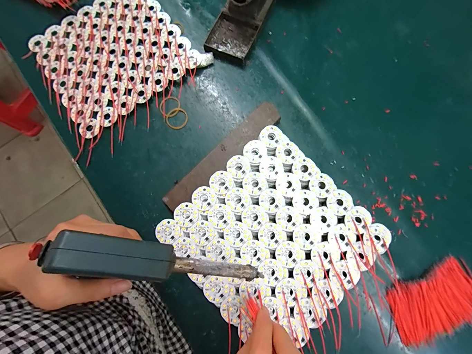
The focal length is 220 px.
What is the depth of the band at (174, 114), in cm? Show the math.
Endpoints: (164, 118), (188, 118)
True size: about 3.6 cm
Apparent size = 188 - 164 = 24 px
Distance from the camera = focal length * true size / apparent size = 220 * 3.6 / 24 = 33.0 cm
